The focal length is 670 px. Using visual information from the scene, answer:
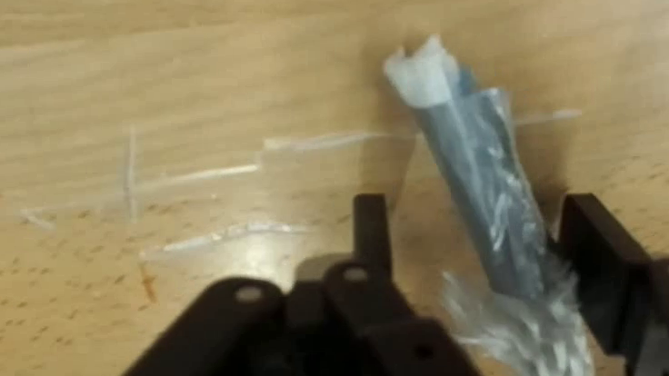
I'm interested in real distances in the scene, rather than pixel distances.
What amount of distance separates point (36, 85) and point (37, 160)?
0.021 metres

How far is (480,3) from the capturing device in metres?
0.161

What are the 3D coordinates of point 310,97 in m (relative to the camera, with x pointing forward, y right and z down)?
(0.173, -0.006, -0.023)

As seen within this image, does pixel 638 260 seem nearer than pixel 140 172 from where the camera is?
Yes

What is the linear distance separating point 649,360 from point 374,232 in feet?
0.206

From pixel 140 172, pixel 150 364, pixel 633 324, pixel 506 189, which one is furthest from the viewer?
pixel 140 172

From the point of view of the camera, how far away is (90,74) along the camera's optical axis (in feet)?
0.575

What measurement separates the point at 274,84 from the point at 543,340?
3.73 inches

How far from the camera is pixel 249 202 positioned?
187 mm

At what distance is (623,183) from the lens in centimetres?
17.7

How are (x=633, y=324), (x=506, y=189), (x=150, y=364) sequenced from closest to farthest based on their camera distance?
(x=150, y=364)
(x=633, y=324)
(x=506, y=189)

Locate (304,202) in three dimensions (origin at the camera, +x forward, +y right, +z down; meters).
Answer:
(0.185, -0.008, 0.004)

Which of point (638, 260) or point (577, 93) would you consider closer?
point (638, 260)

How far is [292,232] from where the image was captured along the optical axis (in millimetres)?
189

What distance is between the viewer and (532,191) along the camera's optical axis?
0.180m

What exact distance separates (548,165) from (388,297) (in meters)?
0.081

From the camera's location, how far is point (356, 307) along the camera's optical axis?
0.113m

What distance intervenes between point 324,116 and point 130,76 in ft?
0.166

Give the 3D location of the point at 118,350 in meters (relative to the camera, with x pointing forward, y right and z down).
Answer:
(0.211, -0.068, 0.051)

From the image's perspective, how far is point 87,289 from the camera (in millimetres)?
202

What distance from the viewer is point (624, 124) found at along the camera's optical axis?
0.559ft

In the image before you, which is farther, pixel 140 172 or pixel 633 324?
pixel 140 172
